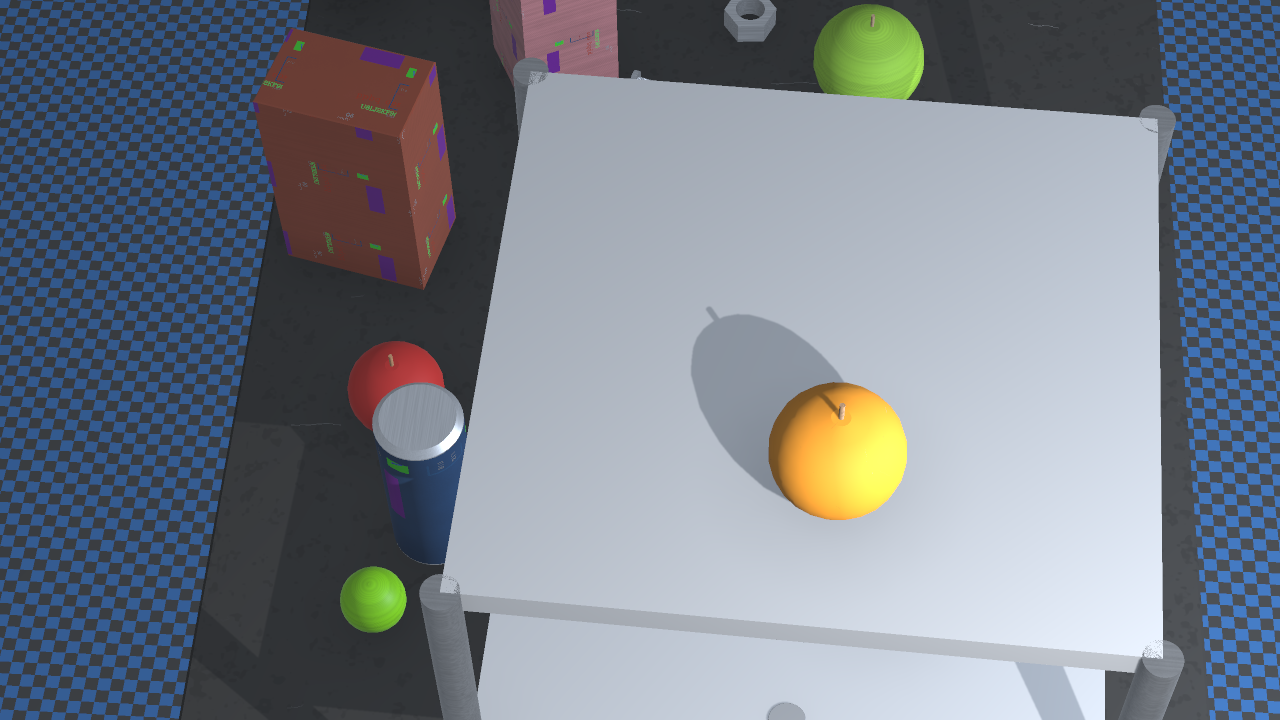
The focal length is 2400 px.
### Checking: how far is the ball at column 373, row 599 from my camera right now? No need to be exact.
about 1.4 meters

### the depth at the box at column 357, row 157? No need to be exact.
about 1.5 meters

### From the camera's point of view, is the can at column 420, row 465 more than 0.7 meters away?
yes

